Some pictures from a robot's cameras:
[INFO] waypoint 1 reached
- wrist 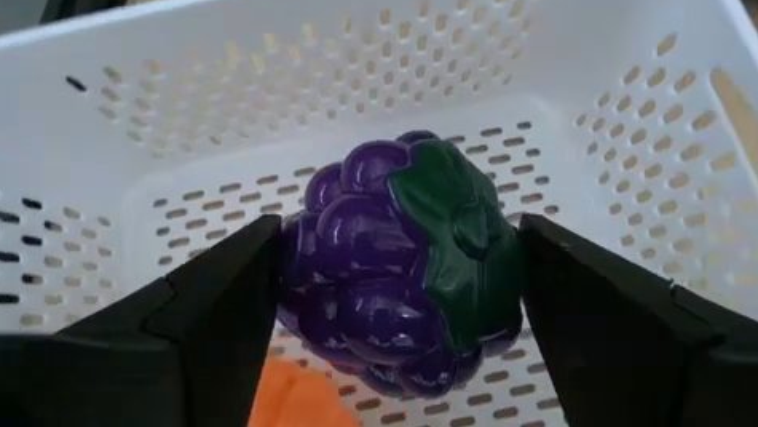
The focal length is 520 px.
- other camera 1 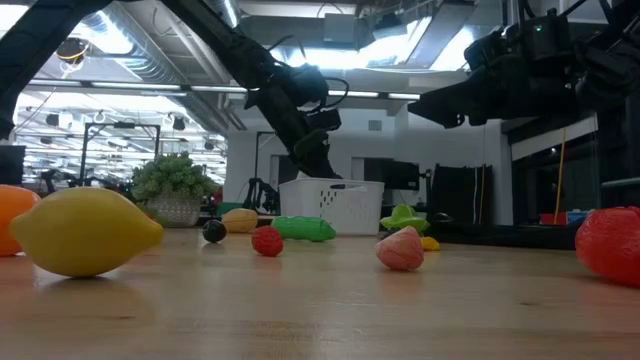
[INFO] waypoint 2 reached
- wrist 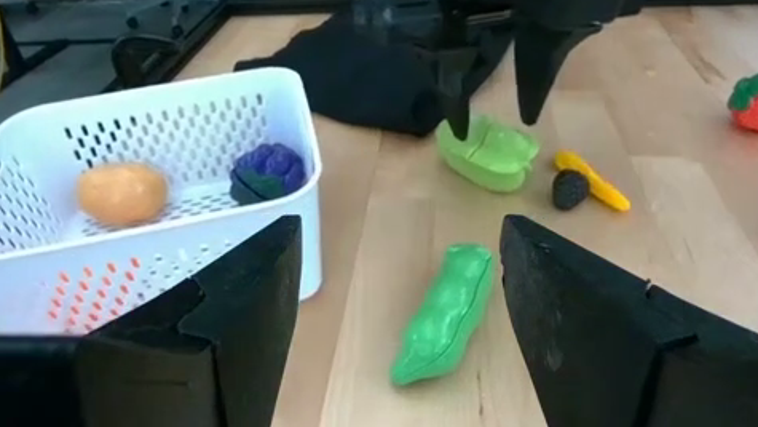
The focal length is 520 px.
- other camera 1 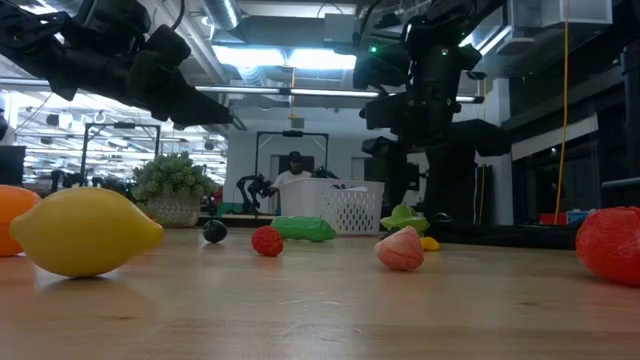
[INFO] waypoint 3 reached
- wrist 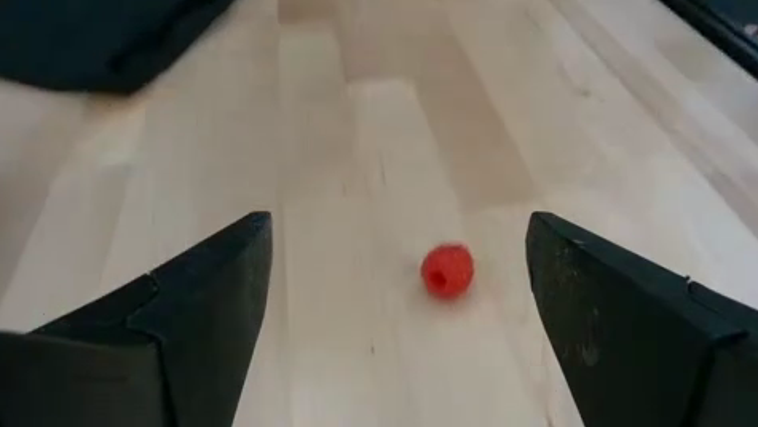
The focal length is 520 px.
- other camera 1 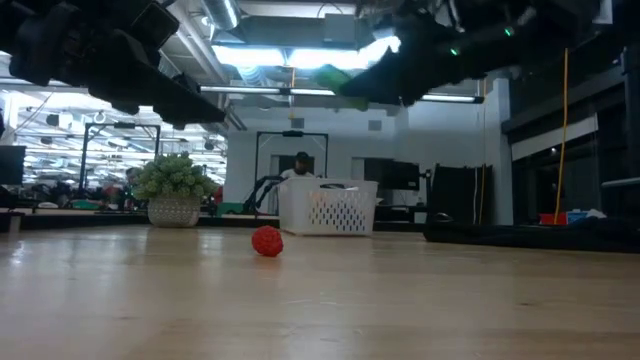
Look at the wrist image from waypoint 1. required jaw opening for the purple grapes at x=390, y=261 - 1.7 in
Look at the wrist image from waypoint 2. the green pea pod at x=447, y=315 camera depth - 9.8 in
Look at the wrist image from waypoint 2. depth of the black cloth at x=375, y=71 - 19.4 in
